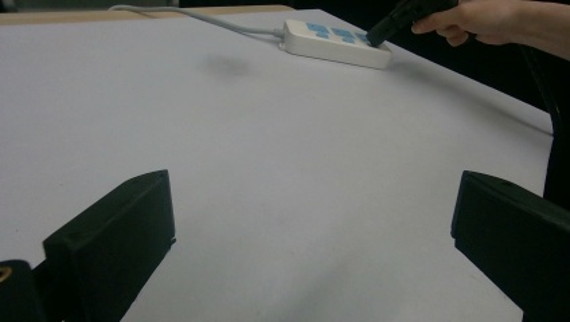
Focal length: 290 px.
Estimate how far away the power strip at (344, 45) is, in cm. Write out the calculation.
Real size ≈ 16.6 cm
Edge pixels: (283, 35), (391, 54)
Size in the image = √((391 − 283)² + (54 − 35)²) = 110 px
Distance from the camera = focal length × real size / size in the image = 290 × 16.6 / 110 = 43.8 cm
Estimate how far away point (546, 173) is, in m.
0.332
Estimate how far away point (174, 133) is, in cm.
24.1
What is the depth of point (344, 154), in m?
0.271
